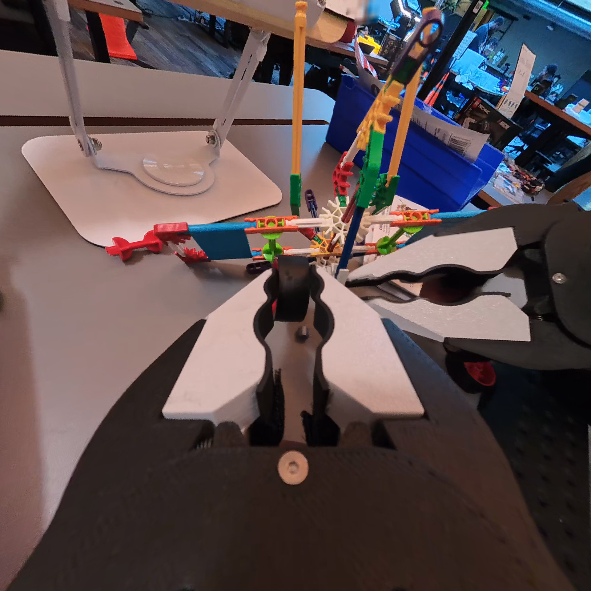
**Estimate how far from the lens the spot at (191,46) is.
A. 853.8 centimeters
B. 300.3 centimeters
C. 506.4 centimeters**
B.

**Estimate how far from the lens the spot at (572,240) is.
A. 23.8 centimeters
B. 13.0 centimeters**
B.

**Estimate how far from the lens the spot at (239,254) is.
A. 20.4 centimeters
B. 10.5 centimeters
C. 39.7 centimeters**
A.

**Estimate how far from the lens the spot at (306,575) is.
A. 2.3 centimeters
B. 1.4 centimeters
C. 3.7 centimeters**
C.

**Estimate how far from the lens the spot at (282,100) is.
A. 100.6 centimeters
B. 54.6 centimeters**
B.

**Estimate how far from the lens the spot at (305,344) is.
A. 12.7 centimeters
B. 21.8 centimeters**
B.

